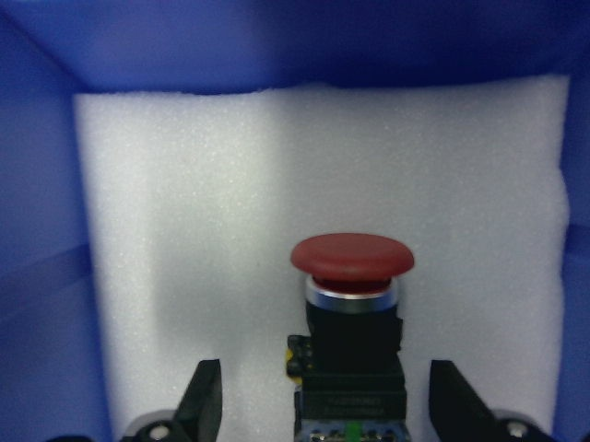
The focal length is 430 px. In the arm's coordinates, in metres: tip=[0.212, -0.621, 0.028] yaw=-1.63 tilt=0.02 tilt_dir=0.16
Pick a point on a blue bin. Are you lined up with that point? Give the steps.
Blue bin: pixel (64, 48)
Going straight down, the gripper lands at: (330, 375)
Gap right in the picture ≈ -0.081 m
Gap up in the picture ≈ 0.114 m
Picture right, in the arm's axes = (cos(yaw), sin(yaw)) = (cos(-1.63), sin(-1.63)) = (-0.059, -0.998)
Picture up, in the arm's axes = (-sin(yaw), cos(yaw)) = (0.998, -0.059)
Move = gap right · picture right + gap up · picture up = -0.081 · (-0.059, -0.998) + 0.114 · (0.998, -0.059) = (0.119, 0.074) m
Goal = tip + move = (0.212, -0.621) + (0.119, 0.074) = (0.331, -0.547) m
Distance to move = √(0.119² + 0.074²) = 0.140 m
Lined up (within 0.02 m)? 0.140 ≥ 0.02, so no
